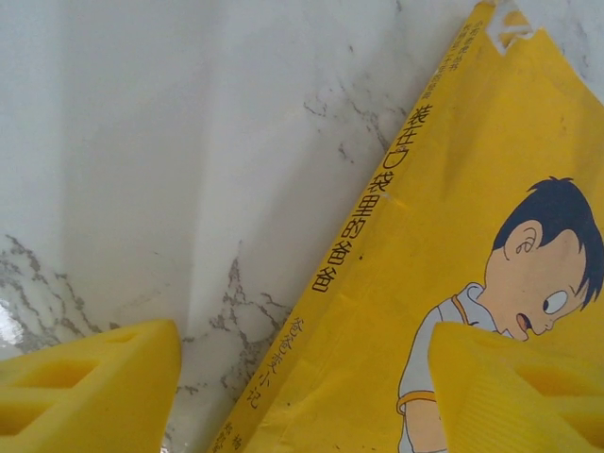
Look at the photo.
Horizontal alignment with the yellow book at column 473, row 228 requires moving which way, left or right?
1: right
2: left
1: right
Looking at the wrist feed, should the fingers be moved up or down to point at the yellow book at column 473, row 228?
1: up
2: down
1: up
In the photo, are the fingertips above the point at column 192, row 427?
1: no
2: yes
2: yes
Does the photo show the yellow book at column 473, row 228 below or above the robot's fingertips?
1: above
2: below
1: above
